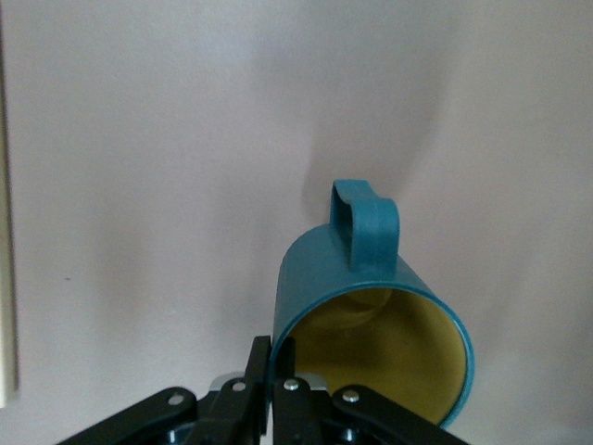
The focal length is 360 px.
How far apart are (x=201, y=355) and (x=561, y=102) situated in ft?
1.18

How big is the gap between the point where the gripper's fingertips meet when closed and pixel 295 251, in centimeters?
5.7

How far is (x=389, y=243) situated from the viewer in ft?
0.45

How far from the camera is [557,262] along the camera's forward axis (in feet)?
1.02

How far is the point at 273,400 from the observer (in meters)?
0.11

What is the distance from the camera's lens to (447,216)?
0.975 feet

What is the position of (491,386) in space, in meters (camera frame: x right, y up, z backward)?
(0.195, -0.164, -0.359)

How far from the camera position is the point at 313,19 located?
0.24 metres

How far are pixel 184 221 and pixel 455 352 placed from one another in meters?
0.21

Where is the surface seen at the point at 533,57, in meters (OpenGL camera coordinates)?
(0.170, 0.120, -0.258)

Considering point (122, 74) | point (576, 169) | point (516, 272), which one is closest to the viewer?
point (122, 74)

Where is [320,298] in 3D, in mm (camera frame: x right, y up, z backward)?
(8, -27, -130)

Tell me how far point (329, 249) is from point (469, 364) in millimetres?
76

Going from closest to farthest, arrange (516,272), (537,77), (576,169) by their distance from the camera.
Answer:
(537,77)
(576,169)
(516,272)

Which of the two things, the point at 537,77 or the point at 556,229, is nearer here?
the point at 537,77

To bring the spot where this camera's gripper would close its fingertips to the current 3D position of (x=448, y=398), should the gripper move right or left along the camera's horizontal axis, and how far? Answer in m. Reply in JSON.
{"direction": "right", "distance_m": 0.075}

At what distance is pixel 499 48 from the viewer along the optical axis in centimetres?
25.4

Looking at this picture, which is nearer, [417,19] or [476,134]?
[417,19]

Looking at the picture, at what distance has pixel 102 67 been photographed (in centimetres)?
23.6

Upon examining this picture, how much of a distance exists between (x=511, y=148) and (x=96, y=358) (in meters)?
0.39

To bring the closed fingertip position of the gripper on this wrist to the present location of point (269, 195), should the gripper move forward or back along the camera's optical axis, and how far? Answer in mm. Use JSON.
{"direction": "forward", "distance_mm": 115}

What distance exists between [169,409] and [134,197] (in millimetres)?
201

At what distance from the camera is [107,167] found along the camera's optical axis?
0.853 feet

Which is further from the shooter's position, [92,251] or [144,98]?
[92,251]

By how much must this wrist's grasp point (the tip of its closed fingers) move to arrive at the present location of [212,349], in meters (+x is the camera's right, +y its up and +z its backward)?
(-0.066, -0.052, -0.156)

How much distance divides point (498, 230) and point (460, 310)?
8.1cm

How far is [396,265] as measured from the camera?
0.461ft
